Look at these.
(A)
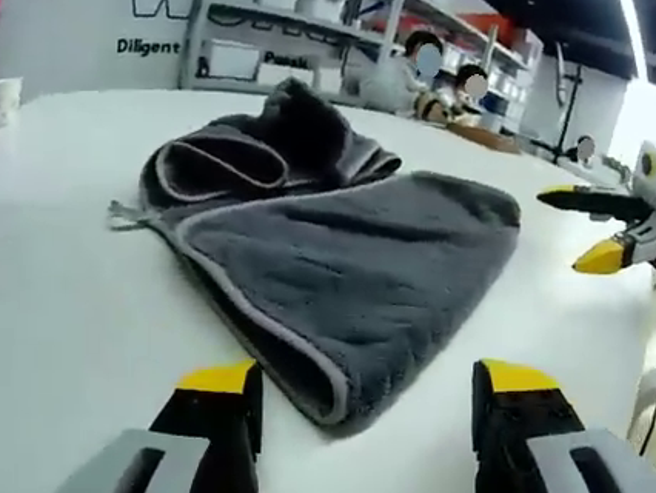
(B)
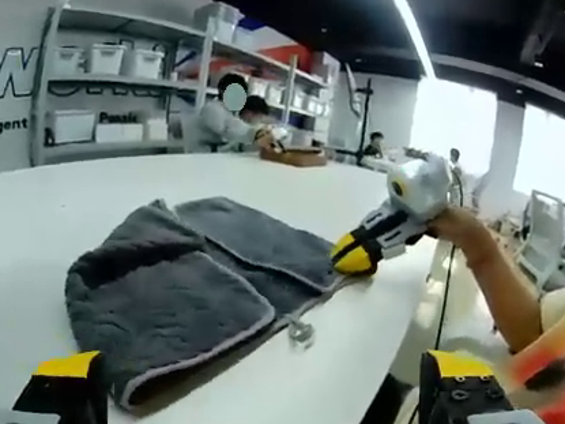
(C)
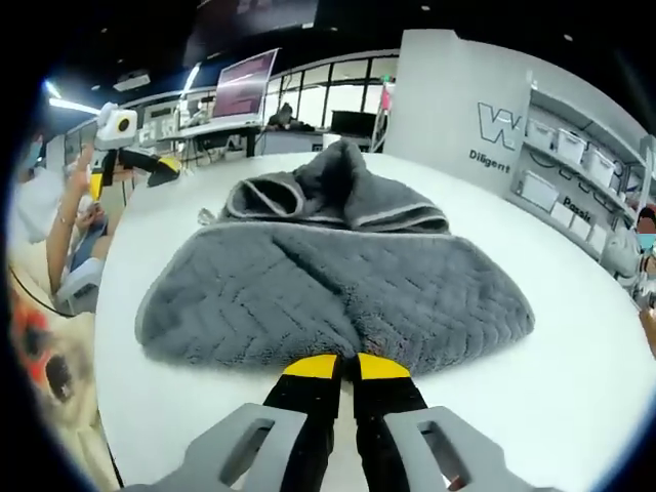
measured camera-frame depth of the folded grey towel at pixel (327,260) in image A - 0.195 m
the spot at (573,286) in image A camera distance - 0.257 m
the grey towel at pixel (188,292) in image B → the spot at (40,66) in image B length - 2.676 m
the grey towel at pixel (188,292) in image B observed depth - 0.265 m
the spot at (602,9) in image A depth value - 2.071 m
